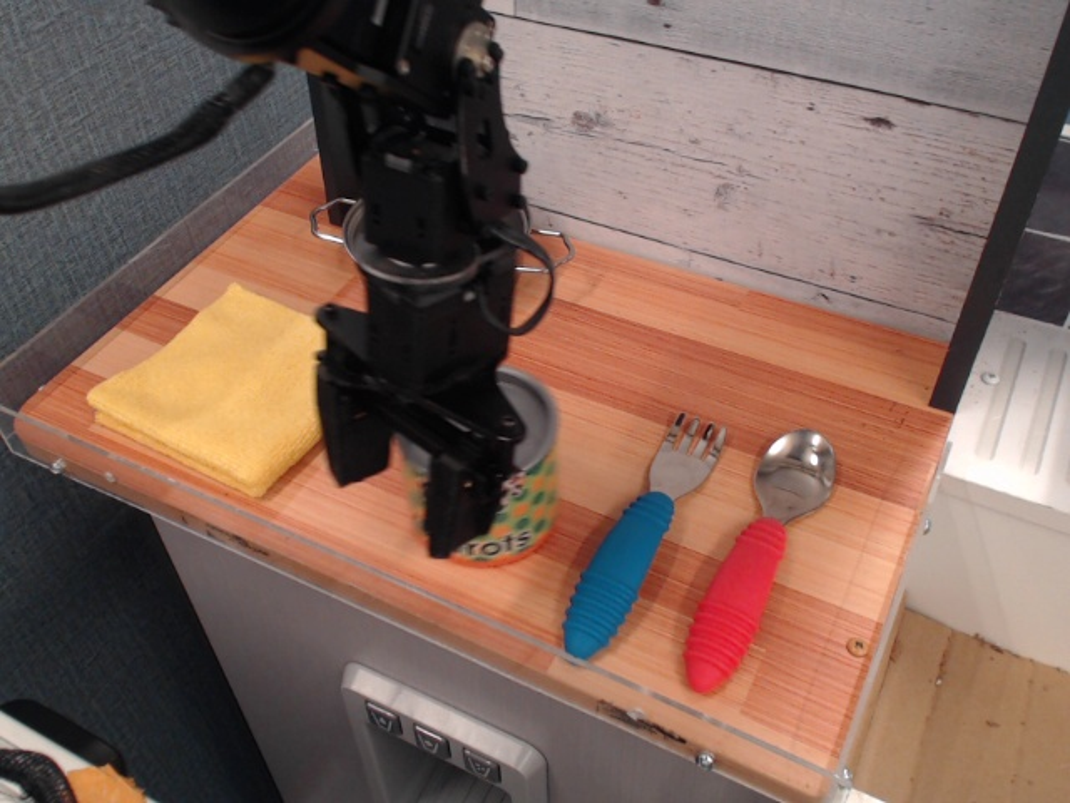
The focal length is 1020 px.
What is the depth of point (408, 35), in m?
0.250
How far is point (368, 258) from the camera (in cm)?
32.0
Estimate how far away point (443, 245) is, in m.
0.316
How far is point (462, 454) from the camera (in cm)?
33.8
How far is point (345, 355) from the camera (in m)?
0.375
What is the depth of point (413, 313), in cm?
32.4
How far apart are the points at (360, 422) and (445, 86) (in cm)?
15.5
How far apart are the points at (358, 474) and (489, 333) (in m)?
0.089
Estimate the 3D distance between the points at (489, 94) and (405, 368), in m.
0.095
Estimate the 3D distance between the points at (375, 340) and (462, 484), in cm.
5.7
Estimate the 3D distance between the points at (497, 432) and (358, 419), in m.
0.086
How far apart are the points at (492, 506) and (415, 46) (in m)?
0.172
